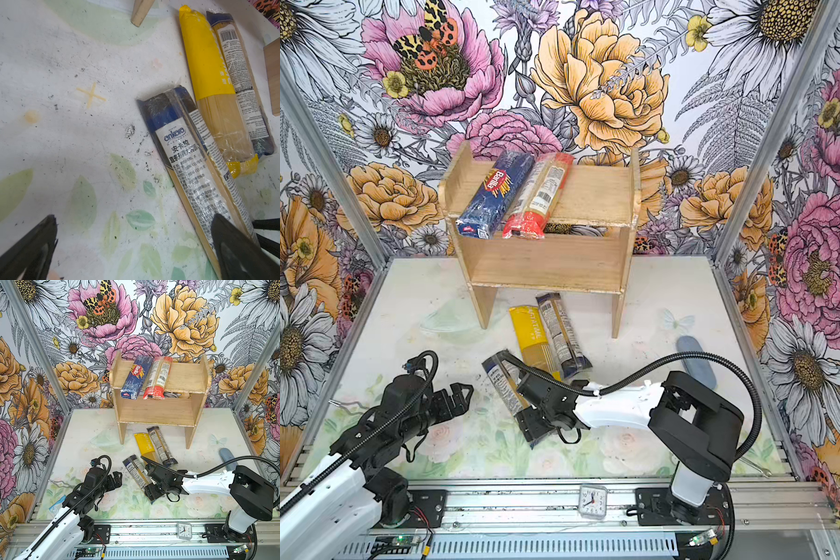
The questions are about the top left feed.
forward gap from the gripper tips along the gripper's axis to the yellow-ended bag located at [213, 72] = 202mm
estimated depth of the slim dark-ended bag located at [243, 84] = 289mm
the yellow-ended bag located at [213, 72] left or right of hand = Right
